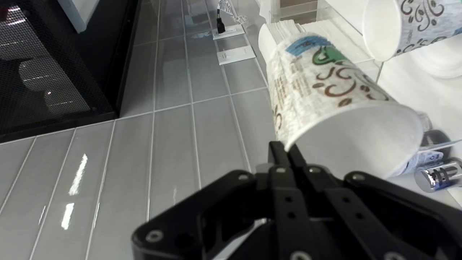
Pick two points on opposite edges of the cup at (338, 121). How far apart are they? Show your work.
Actual span ≈ 12.5 cm
Edges: (267, 63), (397, 169)
Span in pixels = √((397 − 267)² + (169 − 63)²) = 168 px
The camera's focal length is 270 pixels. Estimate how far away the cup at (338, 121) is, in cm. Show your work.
Depth = focal length × actual span ÷ span in pixels = 270 × 12.5 ÷ 168 = 20.1 cm
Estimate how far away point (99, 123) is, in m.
0.662
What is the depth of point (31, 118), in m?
0.643
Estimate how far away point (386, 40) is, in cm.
33.0
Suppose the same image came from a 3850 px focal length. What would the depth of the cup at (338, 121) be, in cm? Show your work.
Depth = focal length × actual span ÷ span in pixels = 3850 × 12.5 ÷ 168 = 286.5 cm
